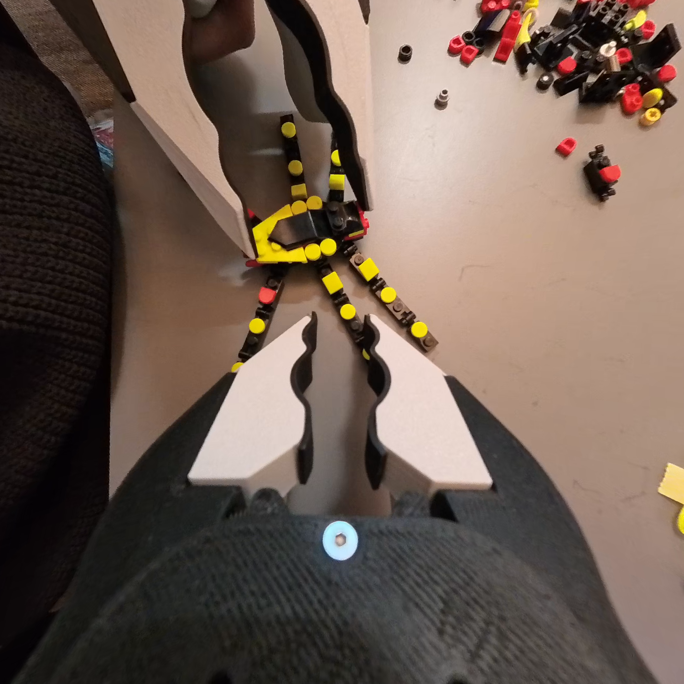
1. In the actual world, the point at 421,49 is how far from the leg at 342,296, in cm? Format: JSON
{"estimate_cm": 16.1}
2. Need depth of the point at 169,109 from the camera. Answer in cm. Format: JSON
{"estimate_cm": 9.7}
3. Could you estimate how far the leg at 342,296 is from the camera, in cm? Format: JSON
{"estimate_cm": 15.2}
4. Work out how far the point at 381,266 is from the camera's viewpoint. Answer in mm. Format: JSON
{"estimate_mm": 160}
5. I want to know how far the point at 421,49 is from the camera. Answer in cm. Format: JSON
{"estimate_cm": 17.3}
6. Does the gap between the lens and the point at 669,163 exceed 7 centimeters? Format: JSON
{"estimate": true}
